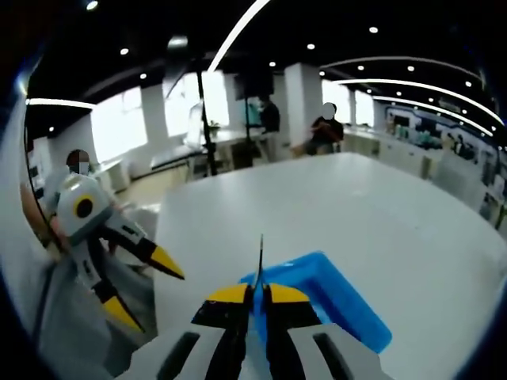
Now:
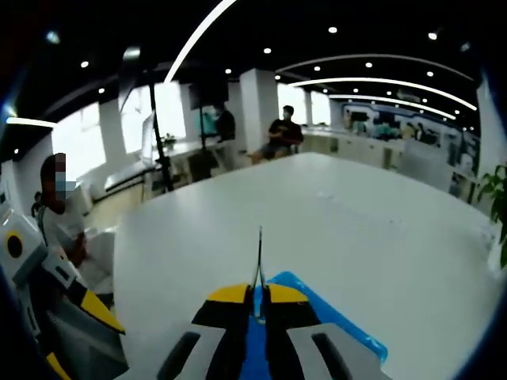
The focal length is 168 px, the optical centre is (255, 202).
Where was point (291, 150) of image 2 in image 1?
[332, 148]
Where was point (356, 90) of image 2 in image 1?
[399, 93]
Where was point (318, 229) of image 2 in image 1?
[350, 225]
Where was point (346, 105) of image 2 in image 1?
[389, 108]
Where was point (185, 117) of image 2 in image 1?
[229, 106]
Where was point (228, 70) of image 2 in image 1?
[272, 63]
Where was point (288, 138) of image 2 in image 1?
[330, 135]
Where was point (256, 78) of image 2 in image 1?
[301, 73]
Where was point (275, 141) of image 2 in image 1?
[317, 137]
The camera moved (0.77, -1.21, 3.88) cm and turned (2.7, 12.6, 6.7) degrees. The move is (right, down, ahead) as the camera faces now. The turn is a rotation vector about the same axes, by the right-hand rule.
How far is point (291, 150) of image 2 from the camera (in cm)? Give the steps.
Same point in image 1: (332, 148)
Lens distortion: too large to triangulate
Estimated depth ≈ 239.4 cm
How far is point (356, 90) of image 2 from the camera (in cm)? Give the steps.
Same point in image 1: (399, 93)
Lens distortion: too large to triangulate
Estimated depth ≈ 406.2 cm
